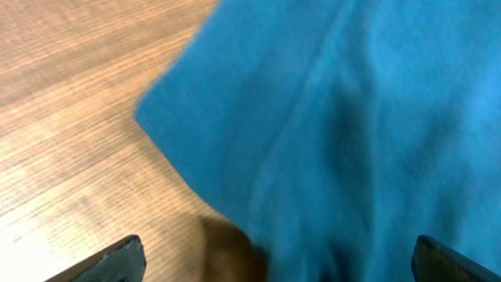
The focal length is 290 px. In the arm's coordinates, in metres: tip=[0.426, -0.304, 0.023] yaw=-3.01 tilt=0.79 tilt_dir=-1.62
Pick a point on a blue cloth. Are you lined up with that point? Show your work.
Blue cloth: pixel (353, 112)
Spot straight below the gripper: (265, 248)
Offset right in the image ≈ 0.044 m
Offset up in the image ≈ 0.068 m
Image right, in the arm's axes = (cos(yaw), sin(yaw)) = (cos(-3.01), sin(-3.01)) = (-0.991, -0.131)
Image up, in the arm's axes = (-sin(yaw), cos(yaw)) = (0.131, -0.991)
Move = offset right × image right + offset up × image up = 0.044 × (-0.991, -0.131) + 0.068 × (0.131, -0.991) = (-0.035, -0.073) m
New position = tip + move = (0.426, -0.304) + (-0.035, -0.073) = (0.391, -0.377) m
Length of the move = √((-0.035)² + (-0.073)²) = 0.081 m
Lined up (within 0.02 m)? 0.081 ≥ 0.02, so no
